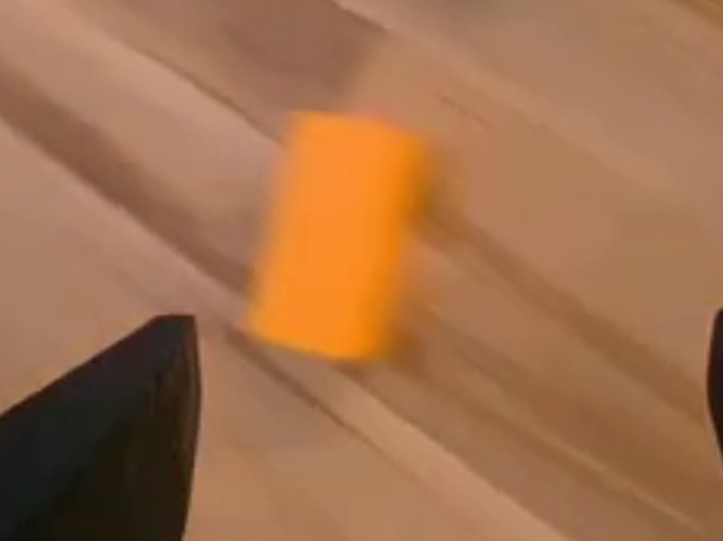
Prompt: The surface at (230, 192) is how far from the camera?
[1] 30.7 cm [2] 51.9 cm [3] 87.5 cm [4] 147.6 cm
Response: 1

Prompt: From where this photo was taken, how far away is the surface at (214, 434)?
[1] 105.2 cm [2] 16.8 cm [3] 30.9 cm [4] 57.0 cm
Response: 3

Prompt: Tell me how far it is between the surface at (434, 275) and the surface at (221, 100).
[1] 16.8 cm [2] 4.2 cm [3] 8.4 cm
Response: 3

